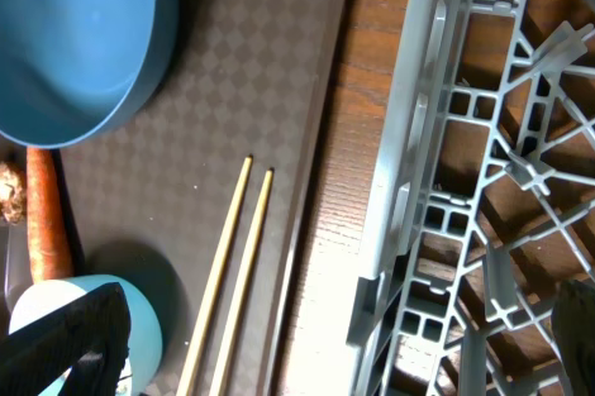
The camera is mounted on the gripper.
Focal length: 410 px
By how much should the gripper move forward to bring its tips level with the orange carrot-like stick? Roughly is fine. Around 0.20m to go.
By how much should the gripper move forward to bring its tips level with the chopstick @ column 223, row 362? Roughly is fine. Around 0.15m to go.
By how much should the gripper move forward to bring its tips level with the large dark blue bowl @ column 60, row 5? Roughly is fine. Around 0.28m to go.
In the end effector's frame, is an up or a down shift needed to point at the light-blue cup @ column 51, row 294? It's down.
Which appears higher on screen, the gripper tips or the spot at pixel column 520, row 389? The gripper tips are higher in the image.
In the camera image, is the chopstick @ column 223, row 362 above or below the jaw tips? In the camera image, the chopstick @ column 223, row 362 is below the jaw tips.
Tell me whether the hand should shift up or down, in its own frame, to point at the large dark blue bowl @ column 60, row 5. You'd move up.
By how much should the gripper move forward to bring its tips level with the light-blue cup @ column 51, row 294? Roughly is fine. Around 0.15m to go.
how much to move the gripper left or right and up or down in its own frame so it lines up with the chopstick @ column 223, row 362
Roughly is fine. It's 0.09m left and 0.19m down.
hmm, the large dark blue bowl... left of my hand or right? Left, as far as I can tell.
